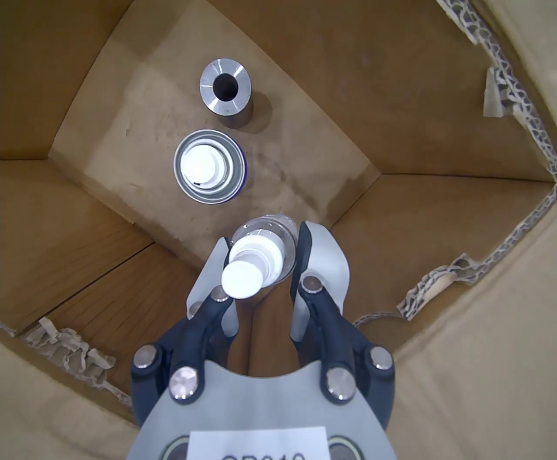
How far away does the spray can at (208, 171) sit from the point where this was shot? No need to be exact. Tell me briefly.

Approximately 13 centimetres.

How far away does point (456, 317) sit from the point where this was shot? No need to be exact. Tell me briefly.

Approximately 9 centimetres.

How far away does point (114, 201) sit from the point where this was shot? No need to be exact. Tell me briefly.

Approximately 23 centimetres.

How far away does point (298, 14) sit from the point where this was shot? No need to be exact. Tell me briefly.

Approximately 12 centimetres.

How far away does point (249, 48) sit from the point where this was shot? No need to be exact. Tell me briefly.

Approximately 19 centimetres.

